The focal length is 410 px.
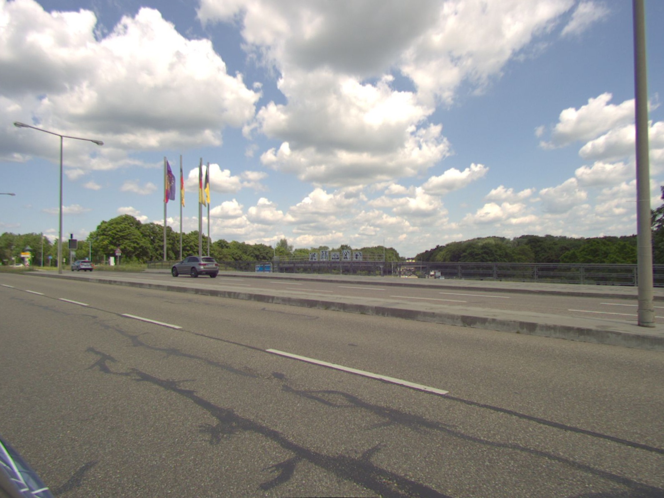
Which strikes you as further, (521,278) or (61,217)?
(61,217)

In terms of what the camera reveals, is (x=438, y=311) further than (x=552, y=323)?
Yes

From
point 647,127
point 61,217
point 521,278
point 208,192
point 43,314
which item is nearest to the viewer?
point 647,127

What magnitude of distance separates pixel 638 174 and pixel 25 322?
12536 mm

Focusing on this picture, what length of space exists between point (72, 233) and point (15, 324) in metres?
74.7

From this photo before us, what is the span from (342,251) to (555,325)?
187 ft

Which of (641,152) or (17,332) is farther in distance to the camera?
(17,332)

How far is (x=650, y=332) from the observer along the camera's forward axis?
19.7 feet

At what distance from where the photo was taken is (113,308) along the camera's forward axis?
11.8 m

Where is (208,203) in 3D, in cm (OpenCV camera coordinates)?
(-2336, -841, 7867)

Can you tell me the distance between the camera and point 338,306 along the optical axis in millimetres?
10117

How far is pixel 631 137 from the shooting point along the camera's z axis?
6435 mm

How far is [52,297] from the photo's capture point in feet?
50.9

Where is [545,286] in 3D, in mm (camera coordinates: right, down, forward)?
(10626, 1809, 20543)

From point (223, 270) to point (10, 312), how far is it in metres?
19.7

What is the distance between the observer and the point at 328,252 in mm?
64409

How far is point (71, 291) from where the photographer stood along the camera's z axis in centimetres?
1812

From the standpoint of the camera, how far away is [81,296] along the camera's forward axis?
15704 mm

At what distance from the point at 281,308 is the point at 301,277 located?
70.8 ft

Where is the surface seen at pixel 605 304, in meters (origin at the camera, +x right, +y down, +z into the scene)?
(8.61, 1.71, 12.98)

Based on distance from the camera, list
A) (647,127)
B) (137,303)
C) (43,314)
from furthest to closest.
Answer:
1. (137,303)
2. (43,314)
3. (647,127)

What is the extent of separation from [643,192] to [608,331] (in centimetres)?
223

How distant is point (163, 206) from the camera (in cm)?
7483
